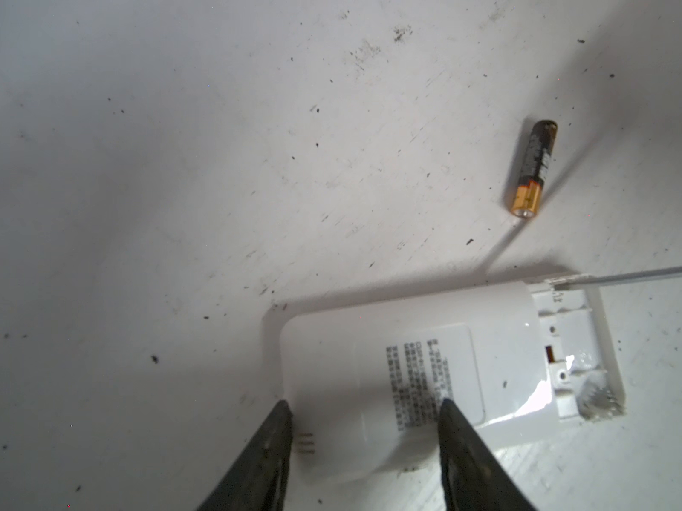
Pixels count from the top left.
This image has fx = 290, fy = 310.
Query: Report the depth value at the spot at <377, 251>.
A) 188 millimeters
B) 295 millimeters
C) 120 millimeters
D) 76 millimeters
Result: C
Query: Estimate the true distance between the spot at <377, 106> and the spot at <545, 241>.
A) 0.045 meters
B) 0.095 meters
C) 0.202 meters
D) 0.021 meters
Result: B
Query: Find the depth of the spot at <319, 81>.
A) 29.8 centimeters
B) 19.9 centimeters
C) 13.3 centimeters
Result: C
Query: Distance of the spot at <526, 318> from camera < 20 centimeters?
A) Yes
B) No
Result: A
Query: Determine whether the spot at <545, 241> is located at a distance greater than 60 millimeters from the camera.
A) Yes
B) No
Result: A
